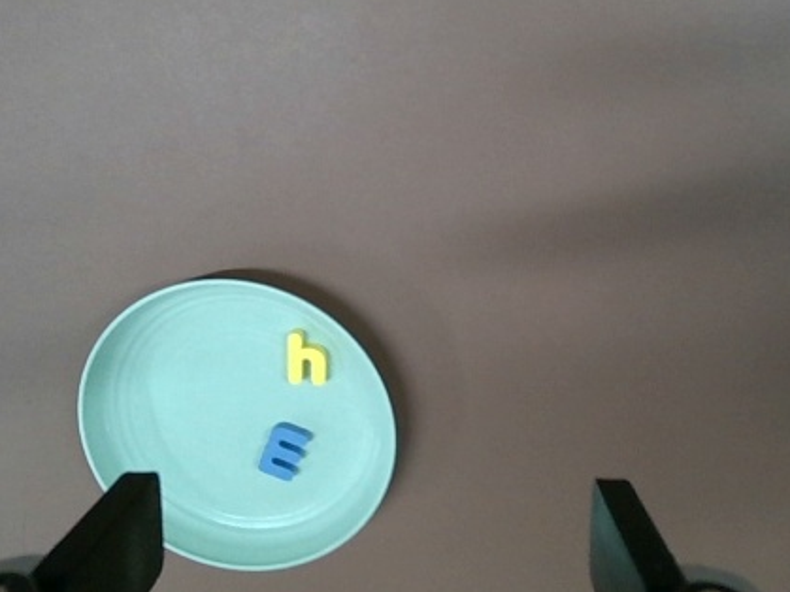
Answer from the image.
Q1. Are my fingertips within 20 centimetres of the green plate at column 172, row 423? Return a boolean.
A1. false

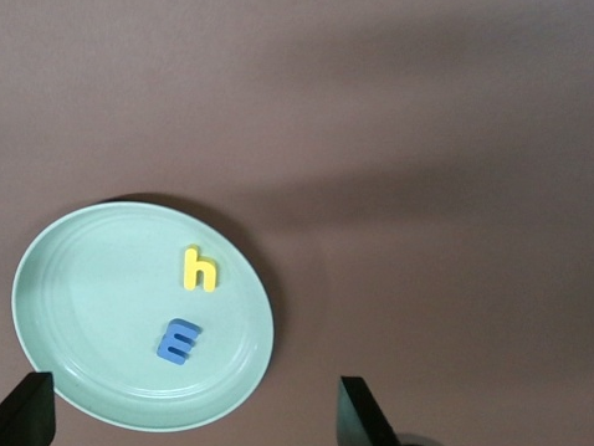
Q2. Are my fingertips within 10 centimetres of the green plate at column 93, row 288? Return a boolean.
A2. false

